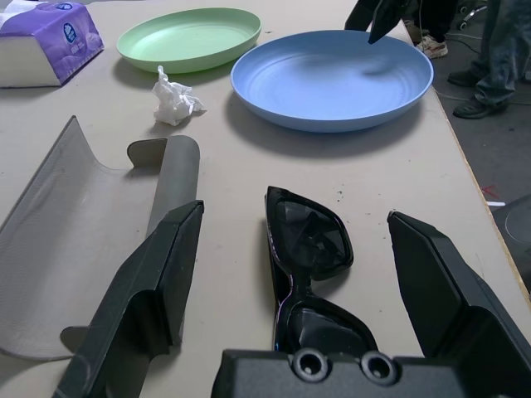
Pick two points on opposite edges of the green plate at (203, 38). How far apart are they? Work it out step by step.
True span: about 17.8 cm
Edge pixels: (121, 53), (260, 28)
Span in the image = sqrt((260 - 121)^2 + (53 - 28)^2) = 141 px
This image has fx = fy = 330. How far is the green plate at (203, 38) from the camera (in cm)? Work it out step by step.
Distance = focal length * true span / span in the image = 330 * 17.8 / 141 = 41.7 cm
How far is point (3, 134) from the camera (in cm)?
32.7
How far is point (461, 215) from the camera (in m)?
0.211
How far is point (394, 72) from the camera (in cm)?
33.1
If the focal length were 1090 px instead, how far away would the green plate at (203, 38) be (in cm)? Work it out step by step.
Distance = focal length * true span / span in the image = 1090 * 17.8 / 141 = 137.6 cm
